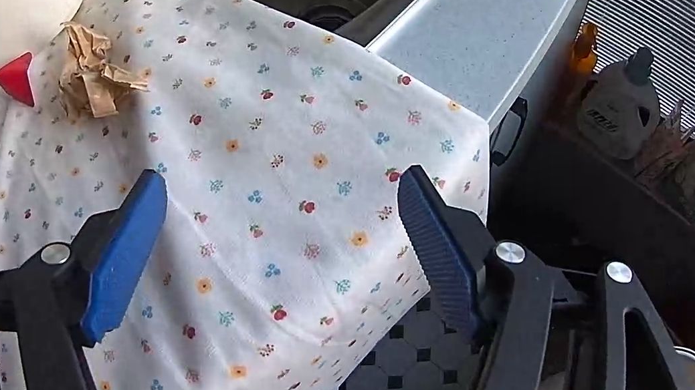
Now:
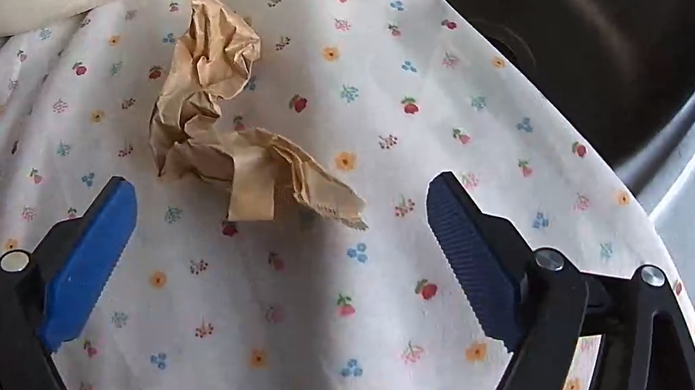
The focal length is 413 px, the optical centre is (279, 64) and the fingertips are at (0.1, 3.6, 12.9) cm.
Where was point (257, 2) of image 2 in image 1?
[108, 22]
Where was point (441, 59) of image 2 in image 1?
[204, 12]
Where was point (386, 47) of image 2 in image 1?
[172, 18]
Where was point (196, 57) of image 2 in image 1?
[78, 56]
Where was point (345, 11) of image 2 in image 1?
[150, 9]
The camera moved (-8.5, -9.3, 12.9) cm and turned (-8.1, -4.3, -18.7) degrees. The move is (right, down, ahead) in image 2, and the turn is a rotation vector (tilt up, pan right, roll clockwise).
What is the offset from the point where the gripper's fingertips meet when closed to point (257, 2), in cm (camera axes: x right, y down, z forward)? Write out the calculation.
In image 1: (108, 22)
Lens distortion: too large to triangulate
Depth: about 20.1 cm
Right of the camera = (x - centre x) * depth / focal length = (257 - 279) * 20.1 / 413 = -1.1 cm
Down from the camera = (y - centre y) * depth / focal length = (2 - 64) * 20.1 / 413 = -3.0 cm
Offset = (right, down, depth) - fingertips = (-1.1, -3.0, 20.1) - (0.1, 3.6, 12.9) = (-1.2, -6.6, 7.2) cm
Between the fingers? no
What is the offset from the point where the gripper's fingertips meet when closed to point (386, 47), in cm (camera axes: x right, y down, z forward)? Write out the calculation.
In image 1: (172, 18)
Lens distortion: small
Without the rotation = (172, 18) rotated by (8.1, 4.3, 18.7) degrees = (231, -68)
Disparity in x = 231 - 386 = -155 px
Pixels from centre = 231 - 279 = -48 px
Depth = (focal length * move right - pixels from centre * move ahead) / disparity = (413 * (-8.5) - (-48) * 12.9) / (-155) = (-3510.5 - (-619.2)) / (-155) = -2891.3 / (-155) = 18.7 cm
Right of the camera = (x - centre x) * depth / focal length = (386 - 279) * 18.7 / 413 = 4.8 cm
Down from the camera = (y - centre y) * depth / focal length = (47 - 64) * 18.7 / 413 = -0.8 cm
Offset = (right, down, depth) - fingertips = (4.8, -0.8, 18.7) - (0.1, 3.6, 12.9) = (4.7, -4.4, 5.8) cm
Between the fingers? no
